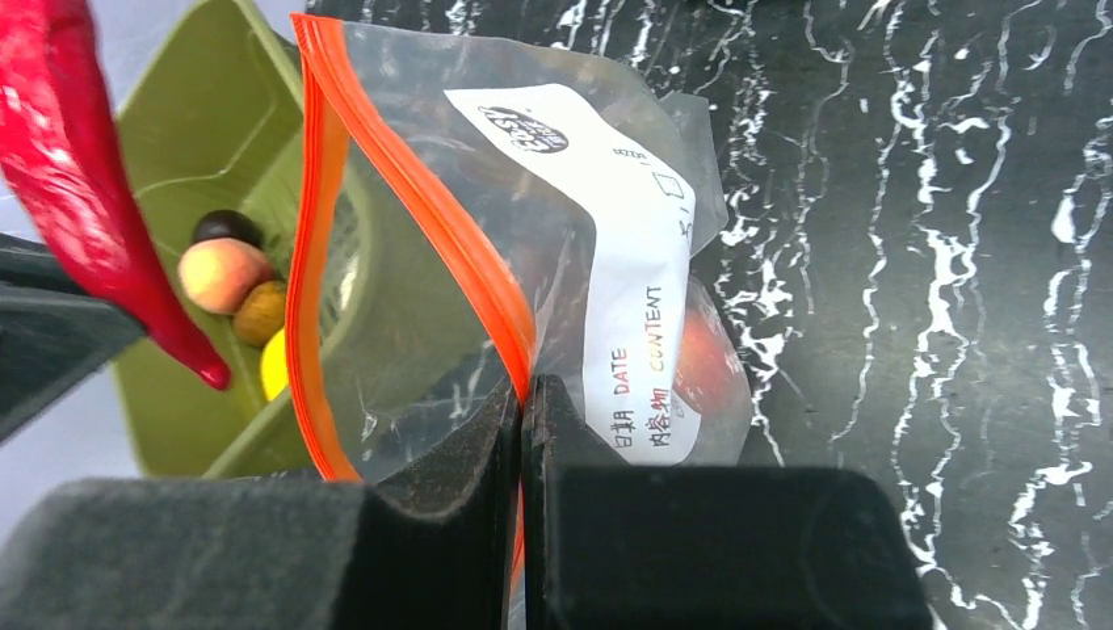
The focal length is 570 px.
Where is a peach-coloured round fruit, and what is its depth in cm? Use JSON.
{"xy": [222, 265], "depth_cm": 52.9}
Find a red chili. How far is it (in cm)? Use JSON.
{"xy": [59, 143], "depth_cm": 14.8}
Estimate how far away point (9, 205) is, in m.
0.53
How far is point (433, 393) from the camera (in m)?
0.46
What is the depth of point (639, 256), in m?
0.16
